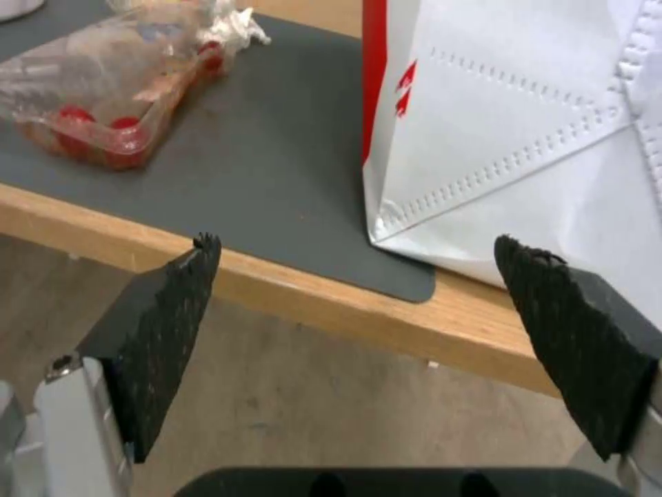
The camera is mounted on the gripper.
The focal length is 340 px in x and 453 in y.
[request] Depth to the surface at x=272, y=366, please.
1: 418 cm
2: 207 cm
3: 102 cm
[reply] 3
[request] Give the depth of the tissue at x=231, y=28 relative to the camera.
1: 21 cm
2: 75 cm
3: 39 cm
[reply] 3
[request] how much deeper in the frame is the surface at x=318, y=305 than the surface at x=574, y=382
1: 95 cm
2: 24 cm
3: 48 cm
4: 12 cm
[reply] 4
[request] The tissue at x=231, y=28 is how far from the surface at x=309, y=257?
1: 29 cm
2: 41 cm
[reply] 1
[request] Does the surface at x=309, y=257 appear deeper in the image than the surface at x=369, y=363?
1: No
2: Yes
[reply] 1
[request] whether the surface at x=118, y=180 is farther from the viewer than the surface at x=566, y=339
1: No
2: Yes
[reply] 2
